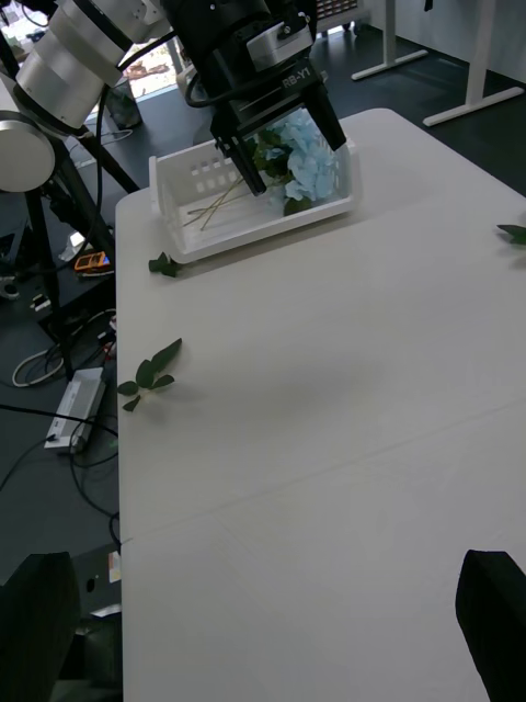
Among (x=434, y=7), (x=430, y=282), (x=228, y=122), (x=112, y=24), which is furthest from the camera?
(x=434, y=7)

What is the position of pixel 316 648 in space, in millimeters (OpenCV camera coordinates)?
(51, 261, 375)

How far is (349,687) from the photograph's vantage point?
1.157 ft

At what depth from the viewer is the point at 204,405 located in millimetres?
583

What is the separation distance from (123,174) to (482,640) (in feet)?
4.615

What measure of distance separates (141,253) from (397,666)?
2.590 ft

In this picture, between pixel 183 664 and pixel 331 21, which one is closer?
pixel 183 664

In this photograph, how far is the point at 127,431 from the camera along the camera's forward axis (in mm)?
585

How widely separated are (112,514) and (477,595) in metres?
1.429

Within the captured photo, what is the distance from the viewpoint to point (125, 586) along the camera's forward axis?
44.9 centimetres

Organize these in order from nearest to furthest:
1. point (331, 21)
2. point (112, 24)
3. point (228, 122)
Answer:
point (228, 122) < point (112, 24) < point (331, 21)

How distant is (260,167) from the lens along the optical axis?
0.840 m

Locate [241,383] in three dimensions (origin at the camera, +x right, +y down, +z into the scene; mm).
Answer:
(-22, 42, 593)

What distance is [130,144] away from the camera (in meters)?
3.523

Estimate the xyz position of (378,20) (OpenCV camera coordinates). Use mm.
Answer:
(1041, -2861, 3666)

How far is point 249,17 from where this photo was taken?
1.253 feet

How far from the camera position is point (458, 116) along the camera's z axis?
8.084 ft

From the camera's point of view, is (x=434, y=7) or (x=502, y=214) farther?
(x=434, y=7)

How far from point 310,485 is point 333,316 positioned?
0.862ft

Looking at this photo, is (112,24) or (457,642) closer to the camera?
(457,642)

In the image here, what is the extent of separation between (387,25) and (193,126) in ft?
5.110

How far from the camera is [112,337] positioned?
1.876 metres

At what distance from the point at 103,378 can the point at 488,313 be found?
57.18 inches
